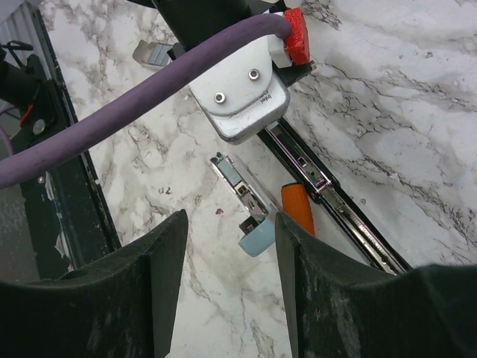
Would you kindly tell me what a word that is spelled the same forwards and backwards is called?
Such a word is called a palindrome.
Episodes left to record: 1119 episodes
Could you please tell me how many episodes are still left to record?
1119 episodes
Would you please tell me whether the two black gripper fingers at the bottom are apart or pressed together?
The two gripper fingers are apart, with a gap between them.
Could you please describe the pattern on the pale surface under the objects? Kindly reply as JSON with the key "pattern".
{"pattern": "marble-like grey veins"}
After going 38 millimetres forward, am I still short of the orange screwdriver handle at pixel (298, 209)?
Yes.
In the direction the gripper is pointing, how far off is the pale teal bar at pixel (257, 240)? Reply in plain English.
Looking down the gripper's axis, the fingertips are behind the pale teal bar at pixel (257, 240) by 17 millimetres.
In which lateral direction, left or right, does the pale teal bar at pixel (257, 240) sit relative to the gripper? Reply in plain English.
For alignment with the pale teal bar at pixel (257, 240), the direction of travel is right.
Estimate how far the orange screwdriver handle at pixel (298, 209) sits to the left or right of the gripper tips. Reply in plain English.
The left/right gap between the gripper fingers and the orange screwdriver handle at pixel (298, 209) measures 62 millimetres right.
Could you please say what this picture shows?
A robot gripper's view of a marbled surface with a pale teal and metal tool, an orange cylindrical object and a long black bar, with a purple cable and a white bracket in the foreground.
